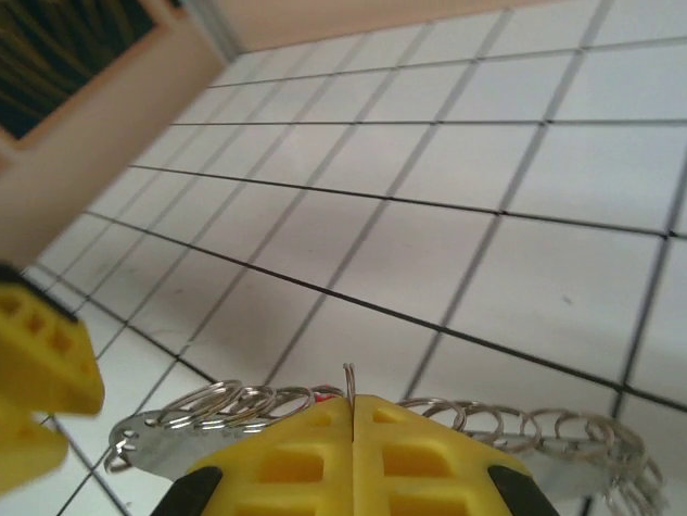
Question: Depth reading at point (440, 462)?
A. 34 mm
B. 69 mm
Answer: B.

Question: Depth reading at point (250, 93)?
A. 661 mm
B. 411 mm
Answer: A.

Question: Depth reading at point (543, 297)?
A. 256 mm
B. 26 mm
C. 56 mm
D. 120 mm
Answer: A.

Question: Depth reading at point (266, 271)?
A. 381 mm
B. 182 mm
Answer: A.

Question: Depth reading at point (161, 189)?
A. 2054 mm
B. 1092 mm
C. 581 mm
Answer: C.

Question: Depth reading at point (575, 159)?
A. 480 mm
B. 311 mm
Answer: B.

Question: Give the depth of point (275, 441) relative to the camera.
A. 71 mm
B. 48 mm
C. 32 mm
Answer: A.

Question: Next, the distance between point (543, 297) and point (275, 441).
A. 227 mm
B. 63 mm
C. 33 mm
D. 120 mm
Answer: A.

